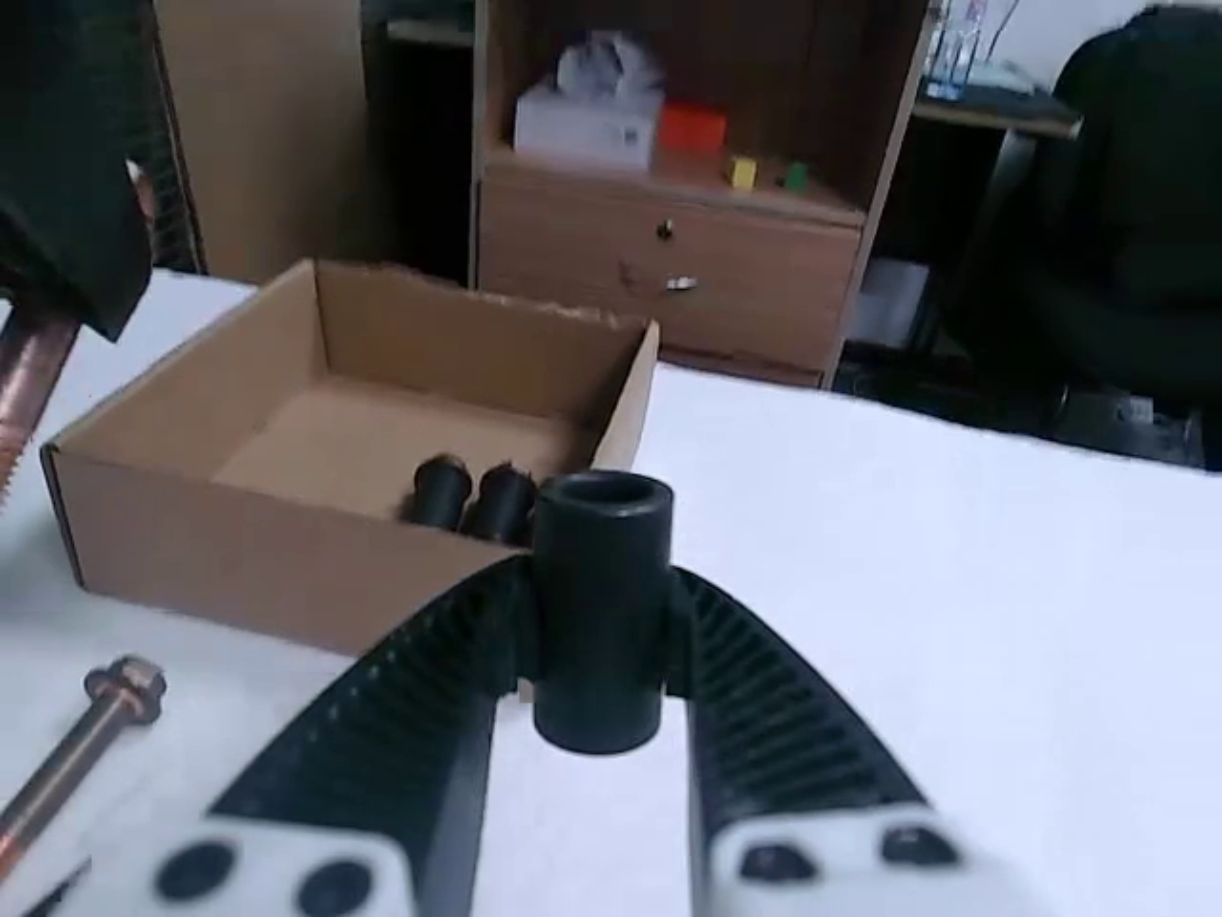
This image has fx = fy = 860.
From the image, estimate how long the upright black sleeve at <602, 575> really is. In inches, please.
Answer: Roughly 1.7 inches
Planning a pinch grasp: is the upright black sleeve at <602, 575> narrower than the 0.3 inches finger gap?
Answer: No
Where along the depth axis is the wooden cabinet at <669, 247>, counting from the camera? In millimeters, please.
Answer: Roughly 1144 millimeters
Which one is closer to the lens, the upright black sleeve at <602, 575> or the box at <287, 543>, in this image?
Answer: The upright black sleeve
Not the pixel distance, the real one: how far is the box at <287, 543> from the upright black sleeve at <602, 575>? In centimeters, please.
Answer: Roughly 15.3 centimeters
